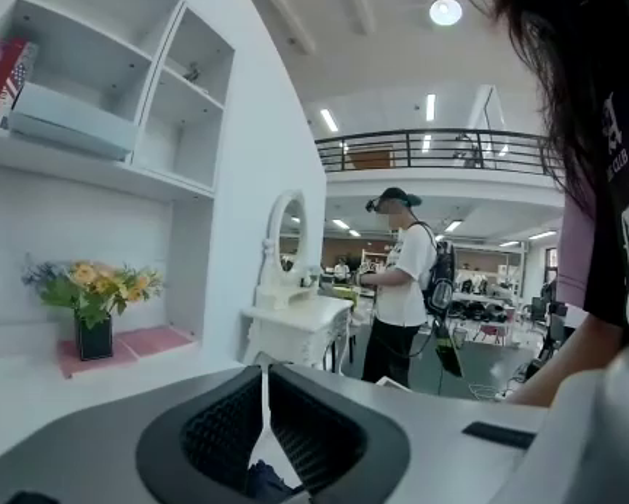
From the spot at pixel (347, 222), how far is the spot at pixel (211, 134)? [cm]
=> 566.3
Depth-wise, how much farther is the spot at pixel (305, 274) than the spot at pixel (162, 115)? [cm]
=> 130.6
How far does the camera sit from the spot at pixel (191, 243)? [cm]
=> 68.2
Tell me the distance from the camera to the spot at pixel (347, 222). [cm]
=> 617.0
